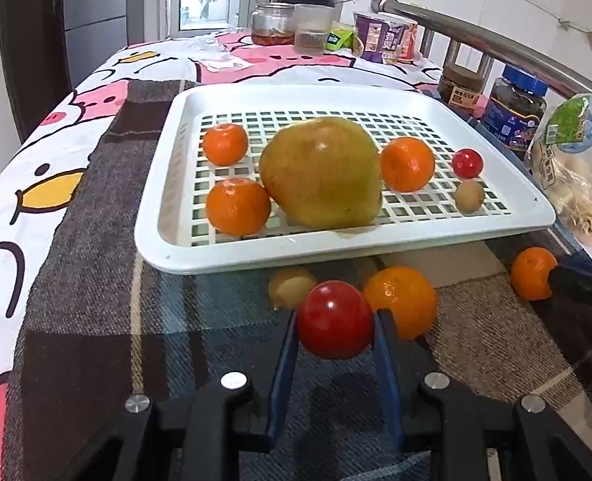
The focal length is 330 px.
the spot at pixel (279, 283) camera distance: 16.7 centimeters
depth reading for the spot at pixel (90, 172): 26.1 centimeters
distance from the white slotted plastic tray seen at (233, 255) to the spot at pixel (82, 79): 252.3 centimeters
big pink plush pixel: not in view
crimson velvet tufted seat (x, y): crimson velvet tufted seat not found
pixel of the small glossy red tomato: (334, 319)
